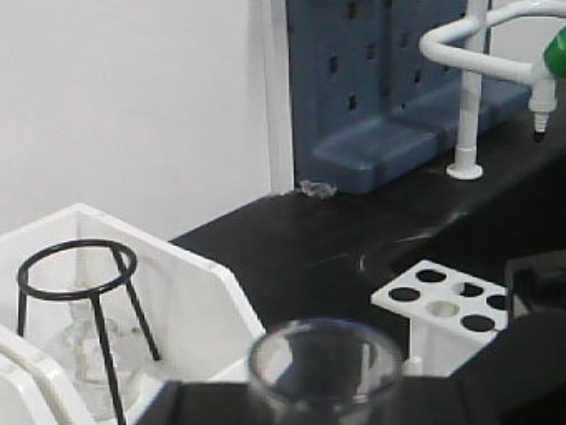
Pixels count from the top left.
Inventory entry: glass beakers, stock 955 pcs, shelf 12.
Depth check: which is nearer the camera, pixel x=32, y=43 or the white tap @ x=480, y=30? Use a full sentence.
Comparing how far pixel x=32, y=43 and the white tap @ x=480, y=30 are from the camera, the nearer is pixel x=32, y=43.

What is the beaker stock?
The stock of glass beakers is 955 pcs.

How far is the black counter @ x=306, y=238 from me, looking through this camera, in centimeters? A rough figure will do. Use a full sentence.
The scene depth at the black counter @ x=306, y=238 is 88 cm.

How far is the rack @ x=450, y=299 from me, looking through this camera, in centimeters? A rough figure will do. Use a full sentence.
The camera is separated from the rack @ x=450, y=299 by 58 cm.

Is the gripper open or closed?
Closed on a glass vessel

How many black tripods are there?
One

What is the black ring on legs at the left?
A tripod stand

